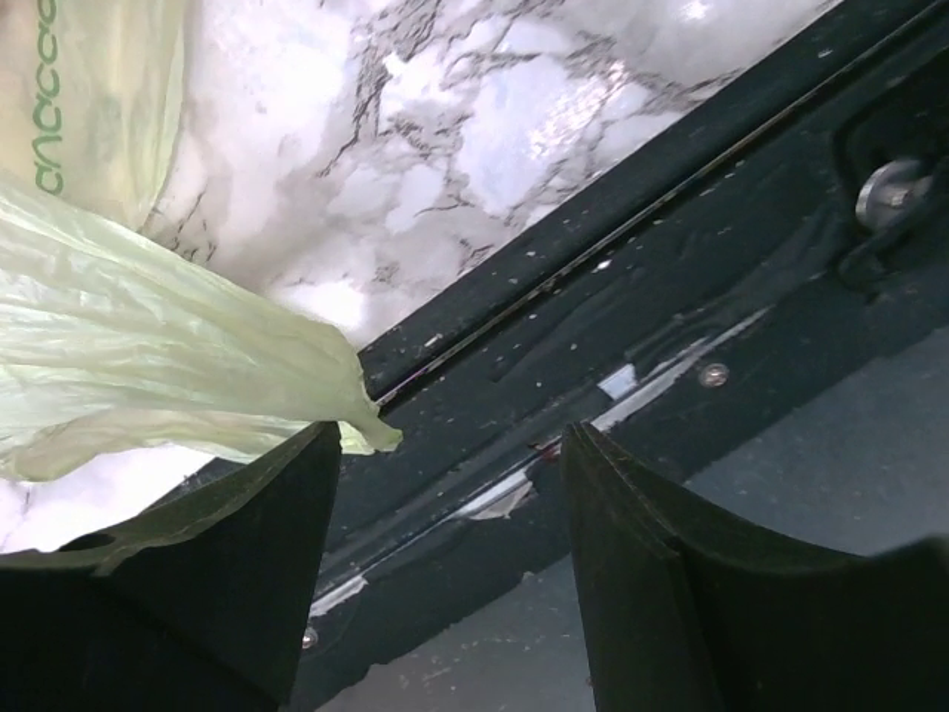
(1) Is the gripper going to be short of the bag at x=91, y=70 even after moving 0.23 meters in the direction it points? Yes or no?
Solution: no
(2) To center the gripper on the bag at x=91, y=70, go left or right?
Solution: left
